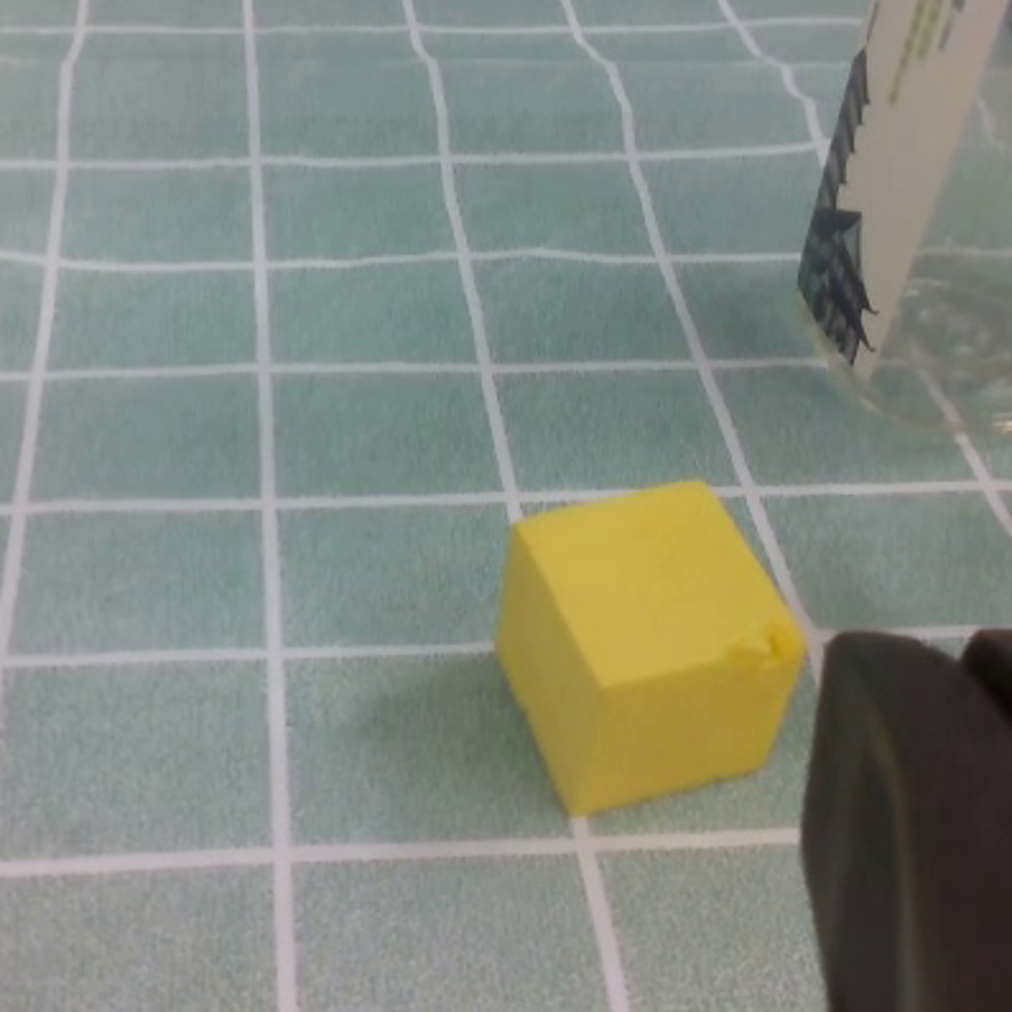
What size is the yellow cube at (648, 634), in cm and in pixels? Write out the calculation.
Physical size ~ 4.9 cm
Opposite edges: (610, 498), (691, 788)
Size in pixels = sqrt((691 - 610)**2 + (788 - 498)**2) = 301 px
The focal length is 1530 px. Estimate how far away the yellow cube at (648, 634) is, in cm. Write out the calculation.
Depth = focal length * physical size / size in pixels = 1530 * 4.9 / 301 = 24.9 cm
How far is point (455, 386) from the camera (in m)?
0.326
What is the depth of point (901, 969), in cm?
6.6
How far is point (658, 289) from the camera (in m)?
0.353
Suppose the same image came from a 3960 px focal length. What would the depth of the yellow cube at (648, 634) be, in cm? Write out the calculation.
Depth = focal length * physical size / size in pixels = 3960 * 4.9 / 301 = 64.5 cm
